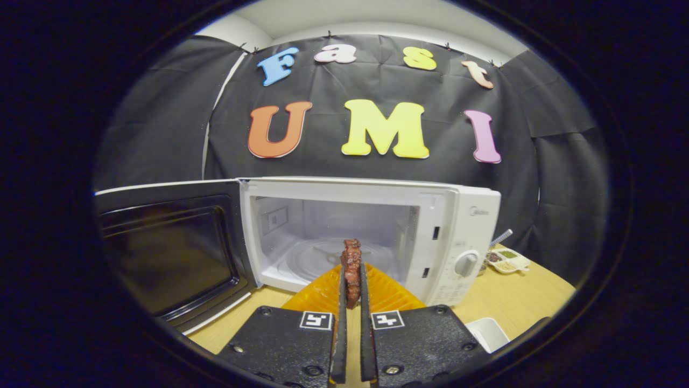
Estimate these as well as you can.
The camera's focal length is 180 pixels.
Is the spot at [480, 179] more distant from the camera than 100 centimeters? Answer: No
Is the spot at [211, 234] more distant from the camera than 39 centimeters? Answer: No
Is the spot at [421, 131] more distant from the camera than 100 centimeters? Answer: No
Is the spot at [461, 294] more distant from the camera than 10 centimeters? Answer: Yes
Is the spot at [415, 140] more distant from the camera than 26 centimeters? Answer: Yes
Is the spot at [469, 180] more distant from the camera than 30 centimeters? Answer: Yes
